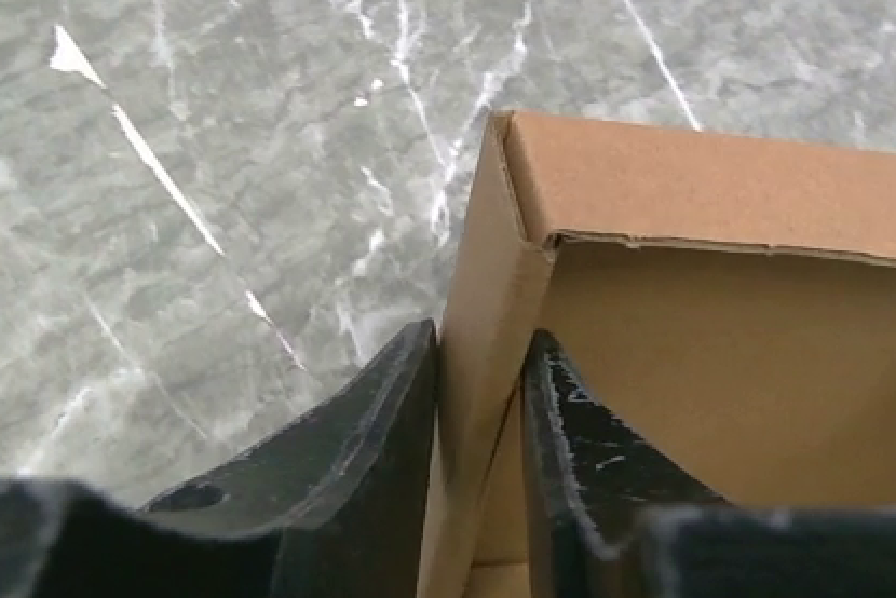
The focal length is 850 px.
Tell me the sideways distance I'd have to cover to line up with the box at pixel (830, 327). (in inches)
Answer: My estimate is 2.8 in to the right.
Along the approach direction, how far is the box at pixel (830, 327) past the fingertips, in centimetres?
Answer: 2.0 cm from the fingertips.
